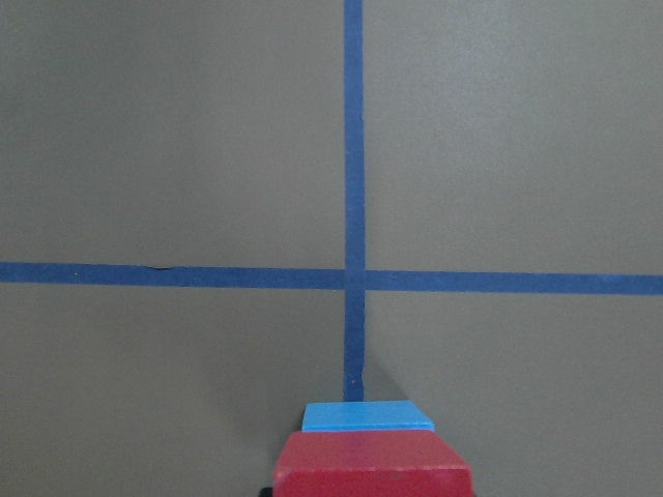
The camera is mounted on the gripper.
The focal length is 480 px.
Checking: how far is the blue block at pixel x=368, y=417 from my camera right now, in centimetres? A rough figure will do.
20 centimetres
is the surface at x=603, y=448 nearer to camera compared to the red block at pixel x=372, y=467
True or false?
false
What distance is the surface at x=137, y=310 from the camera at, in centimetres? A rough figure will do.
23 centimetres
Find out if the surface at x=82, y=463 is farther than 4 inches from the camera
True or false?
true
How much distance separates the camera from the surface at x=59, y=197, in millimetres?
241 millimetres
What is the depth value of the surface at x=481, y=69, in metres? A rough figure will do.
0.25 metres
